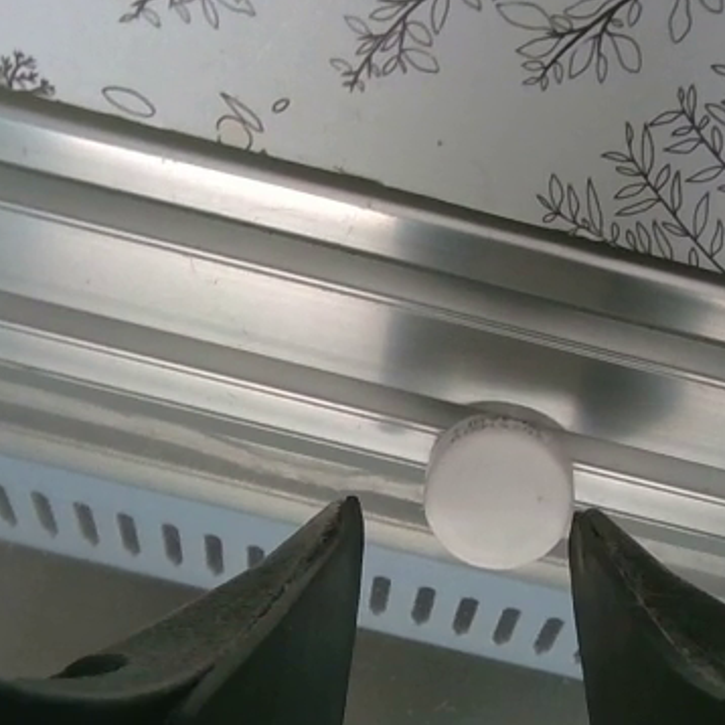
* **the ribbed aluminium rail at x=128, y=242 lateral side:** left
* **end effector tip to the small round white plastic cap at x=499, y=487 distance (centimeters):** 1
